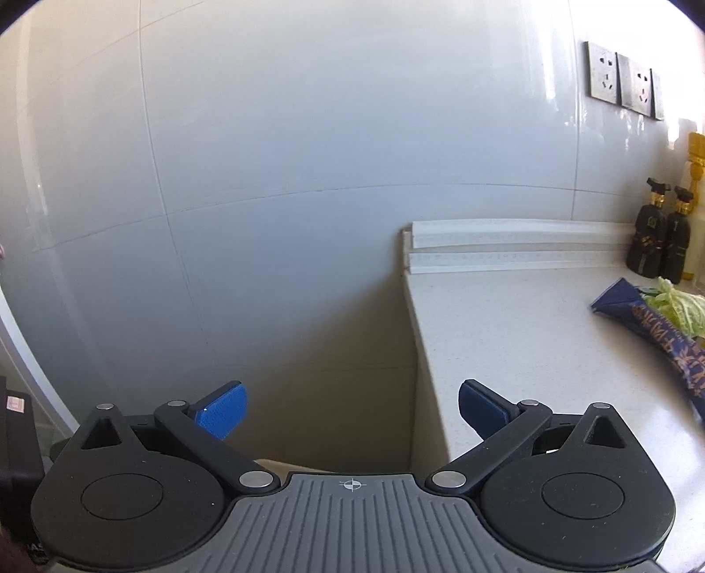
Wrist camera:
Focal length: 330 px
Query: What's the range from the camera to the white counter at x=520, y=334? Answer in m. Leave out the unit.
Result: 0.282
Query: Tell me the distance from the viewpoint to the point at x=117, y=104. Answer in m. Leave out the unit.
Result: 0.298
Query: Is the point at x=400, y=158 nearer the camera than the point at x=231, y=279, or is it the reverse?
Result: point at x=400, y=158
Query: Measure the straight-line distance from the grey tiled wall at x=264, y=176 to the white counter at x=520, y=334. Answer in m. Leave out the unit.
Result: 0.334
